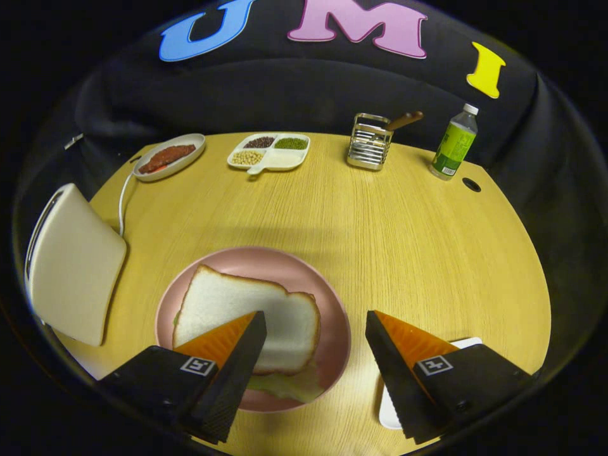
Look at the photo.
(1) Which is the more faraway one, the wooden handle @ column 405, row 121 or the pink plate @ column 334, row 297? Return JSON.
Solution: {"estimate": "wooden handle"}
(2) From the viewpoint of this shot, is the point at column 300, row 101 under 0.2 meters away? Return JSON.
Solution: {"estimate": false}
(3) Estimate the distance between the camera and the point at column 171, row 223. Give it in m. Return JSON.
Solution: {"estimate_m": 0.286}
